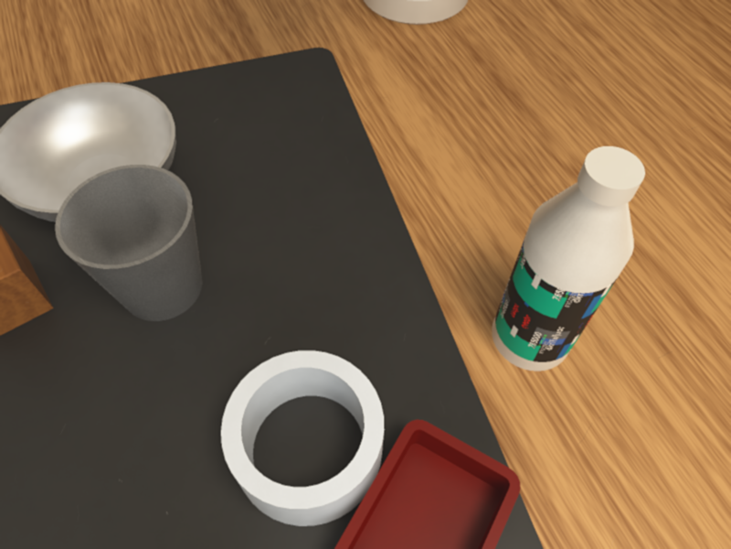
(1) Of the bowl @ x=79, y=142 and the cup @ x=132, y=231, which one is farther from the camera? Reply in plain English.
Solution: Measured from the camera, the farther of the cup @ x=132, y=231 and the bowl @ x=79, y=142 is the bowl.
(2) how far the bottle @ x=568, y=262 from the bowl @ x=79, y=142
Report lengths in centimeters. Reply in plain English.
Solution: Between the bottle @ x=568, y=262 and the bowl @ x=79, y=142, the distance is 45.3 cm.
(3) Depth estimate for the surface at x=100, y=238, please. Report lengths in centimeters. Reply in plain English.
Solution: The depth of the surface at x=100, y=238 is 44.6 cm.
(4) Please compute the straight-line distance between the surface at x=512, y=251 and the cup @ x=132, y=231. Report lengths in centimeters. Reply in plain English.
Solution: Measured in 3D, the distance from the surface at x=512, y=251 to the cup @ x=132, y=231 is 30.6 cm.
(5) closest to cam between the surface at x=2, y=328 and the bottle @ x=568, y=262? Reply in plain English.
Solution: Comparing the surface at x=2, y=328 and the bottle @ x=568, y=262, the smaller distance from the camera belongs to the bottle @ x=568, y=262.
